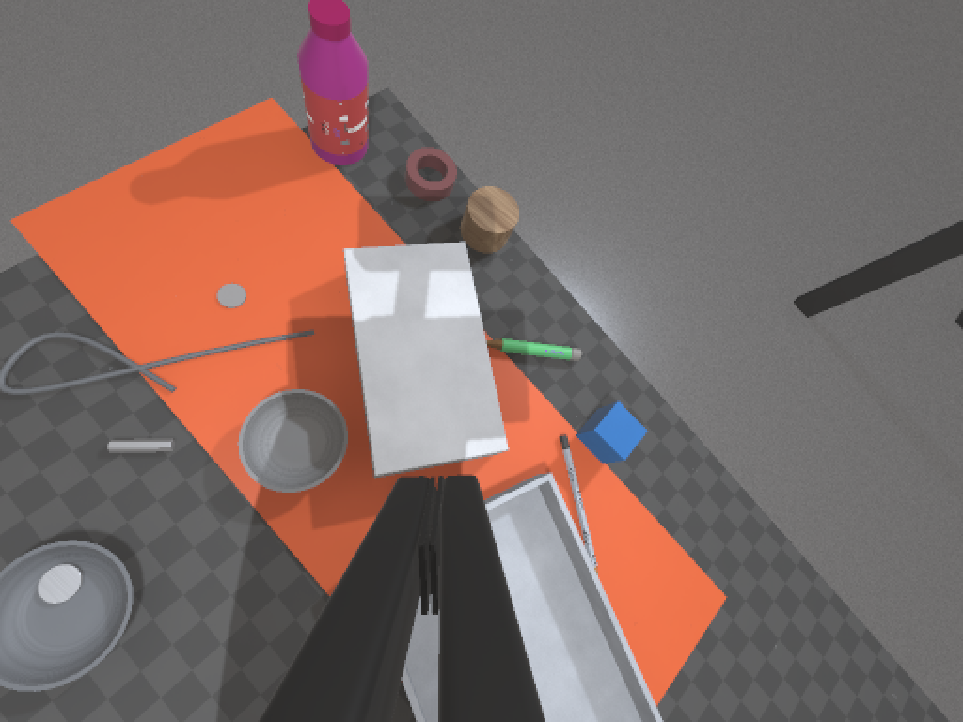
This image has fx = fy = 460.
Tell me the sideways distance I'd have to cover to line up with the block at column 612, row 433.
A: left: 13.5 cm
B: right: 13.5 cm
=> B
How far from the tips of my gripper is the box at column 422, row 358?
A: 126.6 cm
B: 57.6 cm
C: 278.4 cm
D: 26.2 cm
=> D
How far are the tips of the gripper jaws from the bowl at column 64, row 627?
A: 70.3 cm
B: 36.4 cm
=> B
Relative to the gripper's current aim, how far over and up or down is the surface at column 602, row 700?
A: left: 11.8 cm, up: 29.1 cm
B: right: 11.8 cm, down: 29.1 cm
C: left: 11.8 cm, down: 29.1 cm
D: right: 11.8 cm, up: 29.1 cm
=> B
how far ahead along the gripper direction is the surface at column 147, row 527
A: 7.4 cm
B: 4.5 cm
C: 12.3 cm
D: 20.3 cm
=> D
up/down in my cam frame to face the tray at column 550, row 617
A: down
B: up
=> A
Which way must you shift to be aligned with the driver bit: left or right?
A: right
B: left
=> B
